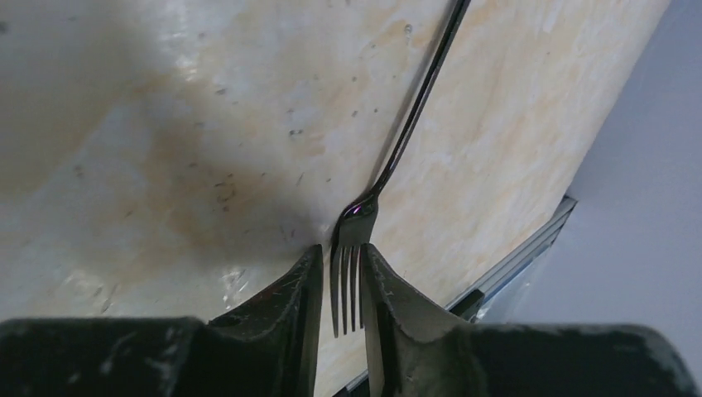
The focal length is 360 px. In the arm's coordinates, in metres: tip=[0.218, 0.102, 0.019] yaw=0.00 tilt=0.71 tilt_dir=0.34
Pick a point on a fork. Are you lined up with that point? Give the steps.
Fork: at (352, 233)
Spot straight below the gripper: (335, 244)
Error right in the image: about 0.009 m
Error up in the image: about 0.001 m
Image right, in the arm's axes = (cos(yaw), sin(yaw)) = (cos(0.00), sin(0.00)) = (1.000, 0.000)
Image up, in the arm's axes = (-sin(yaw), cos(yaw)) = (0.000, 1.000)
Move = error right * image right + error up * image up = 0.009 * (1.000, 0.000) + 0.001 * (0.000, 1.000) = (0.009, 0.001) m
Target = tip + move = (0.218, 0.102) + (0.009, 0.001) = (0.227, 0.103) m
Distance to move = sqrt(0.009^2 + 0.001^2) = 0.009 m
Lined up (within 0.02 m)? 0.009 < 0.02, so yes
